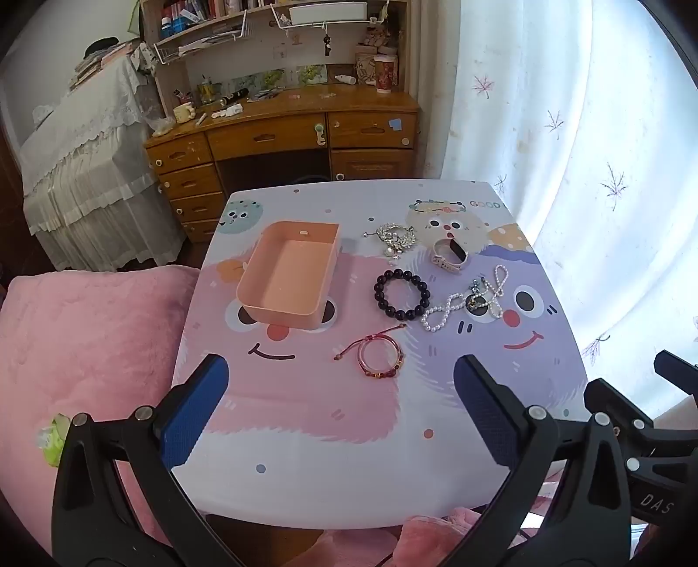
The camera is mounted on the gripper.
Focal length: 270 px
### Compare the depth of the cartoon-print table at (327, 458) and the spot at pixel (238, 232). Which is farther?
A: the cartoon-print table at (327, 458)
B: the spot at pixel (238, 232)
B

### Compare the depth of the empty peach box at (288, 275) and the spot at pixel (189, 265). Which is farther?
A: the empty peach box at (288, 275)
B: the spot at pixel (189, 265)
B

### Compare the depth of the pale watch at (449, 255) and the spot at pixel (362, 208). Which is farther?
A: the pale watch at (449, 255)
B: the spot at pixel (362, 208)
B

